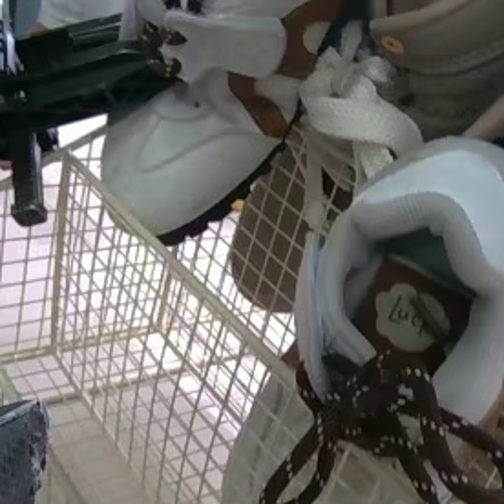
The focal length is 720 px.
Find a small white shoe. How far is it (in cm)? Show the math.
Position in the image: (241, 48)
Edge pixels: (128, 9), (297, 88)
Span in pixels = √((297 − 128)² + (88 − 9)²) = 187 px
True span ≈ 6.5 cm
Depth = focal length × true span / span in pixels = 720 × 6.5 / 187 = 25.0 cm
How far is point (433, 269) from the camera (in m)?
0.18
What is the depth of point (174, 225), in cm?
28.4
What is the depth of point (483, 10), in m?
0.21
